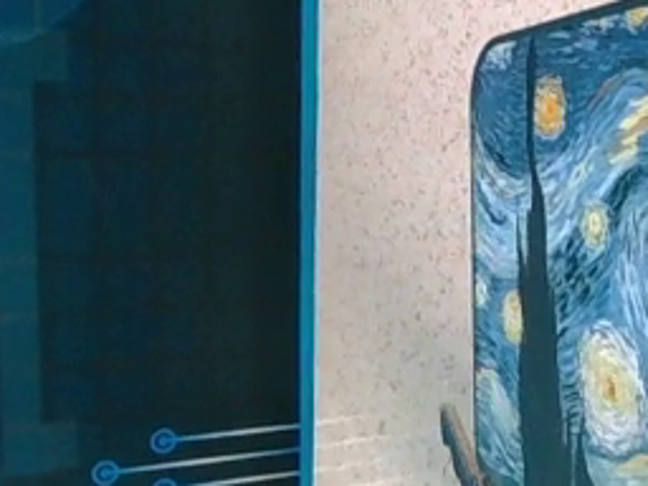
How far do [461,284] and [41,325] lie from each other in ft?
1.222

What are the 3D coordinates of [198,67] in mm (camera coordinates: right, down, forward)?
(-84, -122, 701)

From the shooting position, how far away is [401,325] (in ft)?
1.651

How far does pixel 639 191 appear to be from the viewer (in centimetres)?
15.8

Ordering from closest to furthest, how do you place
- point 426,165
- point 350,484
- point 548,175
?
point 548,175 < point 426,165 < point 350,484

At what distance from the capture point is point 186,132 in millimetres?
707

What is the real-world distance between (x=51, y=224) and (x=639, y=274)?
0.582m

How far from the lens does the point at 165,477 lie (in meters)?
0.744

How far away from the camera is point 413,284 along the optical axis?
0.484 meters

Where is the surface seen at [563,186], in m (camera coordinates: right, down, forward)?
(0.045, -0.011, 0.183)

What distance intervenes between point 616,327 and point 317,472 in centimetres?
53.1

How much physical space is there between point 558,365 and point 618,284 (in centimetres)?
2.9

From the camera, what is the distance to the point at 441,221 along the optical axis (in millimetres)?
444

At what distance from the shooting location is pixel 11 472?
2.350 feet

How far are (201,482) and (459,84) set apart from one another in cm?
43.4

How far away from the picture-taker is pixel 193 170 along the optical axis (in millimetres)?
712

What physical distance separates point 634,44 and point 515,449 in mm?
92

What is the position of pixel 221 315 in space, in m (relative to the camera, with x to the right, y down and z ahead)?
(-0.070, 0.051, 0.736)

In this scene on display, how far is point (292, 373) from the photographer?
2.485 feet

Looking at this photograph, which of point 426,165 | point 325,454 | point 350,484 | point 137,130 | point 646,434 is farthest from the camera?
point 137,130

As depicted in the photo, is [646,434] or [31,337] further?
[31,337]

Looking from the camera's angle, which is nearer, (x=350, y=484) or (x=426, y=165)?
(x=426, y=165)

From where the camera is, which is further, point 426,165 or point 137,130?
point 137,130
